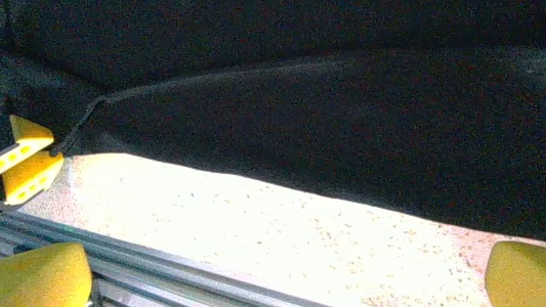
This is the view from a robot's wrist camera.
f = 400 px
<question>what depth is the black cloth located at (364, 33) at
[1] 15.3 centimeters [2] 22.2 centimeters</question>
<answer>[2] 22.2 centimeters</answer>
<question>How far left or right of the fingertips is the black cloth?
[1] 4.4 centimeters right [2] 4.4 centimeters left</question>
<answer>[1] 4.4 centimeters right</answer>
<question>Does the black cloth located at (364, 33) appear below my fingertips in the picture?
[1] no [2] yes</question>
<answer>[1] no</answer>
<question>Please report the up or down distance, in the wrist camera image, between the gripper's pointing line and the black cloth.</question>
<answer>1.4 centimeters up.</answer>
